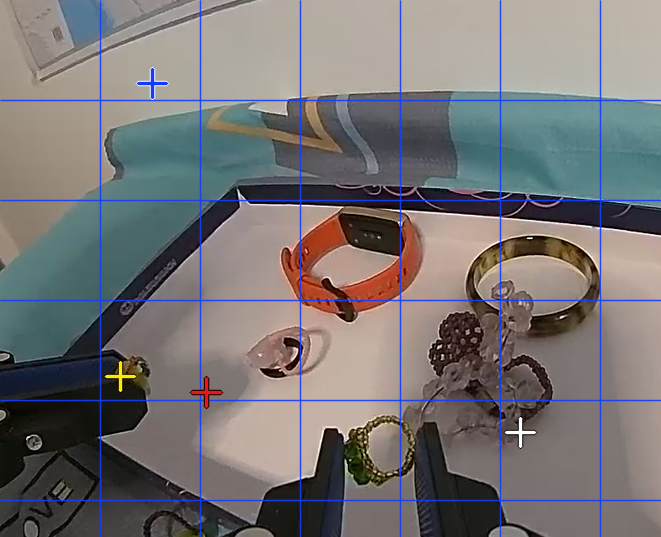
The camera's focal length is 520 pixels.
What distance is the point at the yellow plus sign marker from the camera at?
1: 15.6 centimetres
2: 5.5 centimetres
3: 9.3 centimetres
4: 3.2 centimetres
1
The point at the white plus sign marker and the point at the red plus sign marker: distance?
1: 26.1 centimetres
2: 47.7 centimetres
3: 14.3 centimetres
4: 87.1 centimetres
3
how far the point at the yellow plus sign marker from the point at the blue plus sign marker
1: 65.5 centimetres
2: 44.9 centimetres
2
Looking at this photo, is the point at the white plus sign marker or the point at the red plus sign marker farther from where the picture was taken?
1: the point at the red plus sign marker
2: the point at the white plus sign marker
1
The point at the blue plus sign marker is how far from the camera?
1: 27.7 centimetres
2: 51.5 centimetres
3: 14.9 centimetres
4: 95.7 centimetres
2
